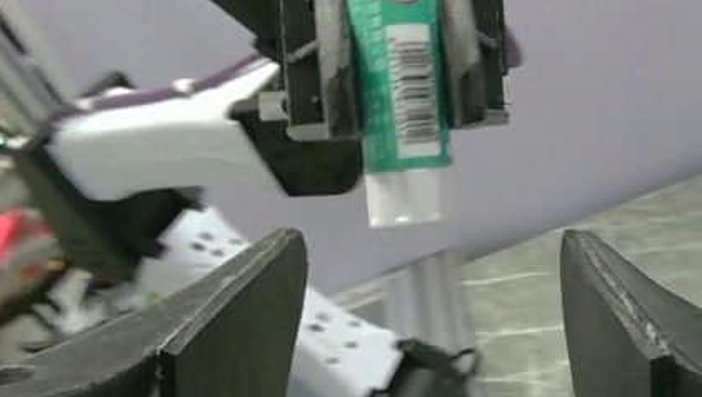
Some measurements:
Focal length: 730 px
I want to know how far the spot at pixel (524, 59) is from the camera.
The estimated depth of the spot at pixel (524, 59) from the camera is 732 mm.
Which one's further back, the spot at pixel (367, 64) or the spot at pixel (417, 387)?
Between the spot at pixel (367, 64) and the spot at pixel (417, 387), the one lying at greater depth is the spot at pixel (417, 387).
Is the spot at pixel (462, 195) set back farther from the camera than the spot at pixel (195, 94)? Answer yes or no.
Yes.
Check whether the distance from the camera to the spot at pixel (686, 132) exceeds 500 mm. Answer yes or no.
Yes.
Estimate the distance from the camera to the spot at pixel (572, 122).
The distance between the lens and the spot at pixel (572, 122) is 773 mm.
Distance, the spot at pixel (417, 387) to the spot at pixel (686, 132)?
The Euclidean distance from the spot at pixel (417, 387) to the spot at pixel (686, 132) measures 456 mm.
